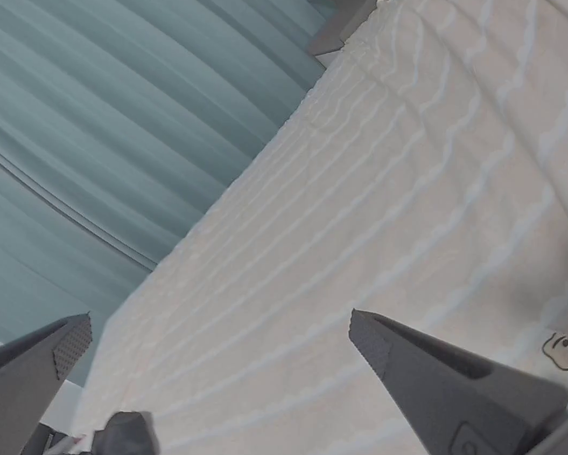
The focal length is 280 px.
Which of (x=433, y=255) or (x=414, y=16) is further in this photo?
(x=414, y=16)

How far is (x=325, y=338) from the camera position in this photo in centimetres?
36.2

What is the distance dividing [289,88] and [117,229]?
1.132 metres

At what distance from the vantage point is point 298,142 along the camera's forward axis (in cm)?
76.1

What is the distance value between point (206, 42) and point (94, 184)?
876mm

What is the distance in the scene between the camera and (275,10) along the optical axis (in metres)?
1.030

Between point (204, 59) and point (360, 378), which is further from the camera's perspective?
point (204, 59)

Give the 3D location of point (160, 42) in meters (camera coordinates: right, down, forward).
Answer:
(-0.501, -0.785, 0.937)

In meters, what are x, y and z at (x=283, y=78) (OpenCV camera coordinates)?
(0.021, -0.673, 1.174)

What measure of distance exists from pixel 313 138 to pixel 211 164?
710 millimetres

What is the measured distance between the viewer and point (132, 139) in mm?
1106

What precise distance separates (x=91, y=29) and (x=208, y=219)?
3.241ft

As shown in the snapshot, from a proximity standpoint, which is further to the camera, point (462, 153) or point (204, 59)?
point (204, 59)

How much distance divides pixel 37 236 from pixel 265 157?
1.382m

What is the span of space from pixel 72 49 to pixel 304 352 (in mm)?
1391

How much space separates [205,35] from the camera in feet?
3.225

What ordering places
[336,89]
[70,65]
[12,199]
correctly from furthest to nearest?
[12,199]
[70,65]
[336,89]

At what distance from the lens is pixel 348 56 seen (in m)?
0.739

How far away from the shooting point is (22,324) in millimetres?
1444

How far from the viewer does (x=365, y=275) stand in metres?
0.373

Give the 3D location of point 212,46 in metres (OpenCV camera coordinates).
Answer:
(-0.279, -0.777, 1.017)

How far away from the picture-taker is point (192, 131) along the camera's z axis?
3.837 feet

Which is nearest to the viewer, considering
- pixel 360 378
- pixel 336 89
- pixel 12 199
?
pixel 360 378
